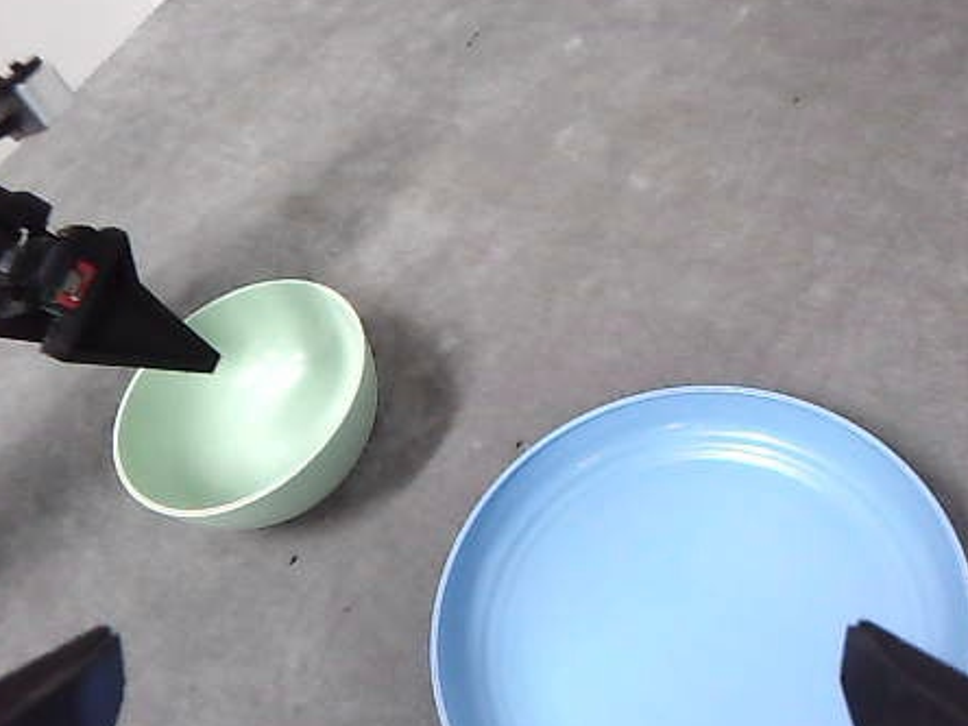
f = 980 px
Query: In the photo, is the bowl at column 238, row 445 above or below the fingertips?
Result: above
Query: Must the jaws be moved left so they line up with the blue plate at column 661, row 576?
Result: no
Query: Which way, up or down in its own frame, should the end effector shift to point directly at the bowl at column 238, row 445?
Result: down
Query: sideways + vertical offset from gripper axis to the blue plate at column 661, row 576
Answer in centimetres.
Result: right by 7.2 centimetres / down by 13.1 centimetres
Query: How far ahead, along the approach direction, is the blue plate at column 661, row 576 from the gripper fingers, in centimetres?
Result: 24.4 centimetres
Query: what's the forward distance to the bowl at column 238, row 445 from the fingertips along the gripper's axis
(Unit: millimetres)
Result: 376 millimetres
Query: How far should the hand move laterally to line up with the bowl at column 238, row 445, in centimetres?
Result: left by 12.9 centimetres
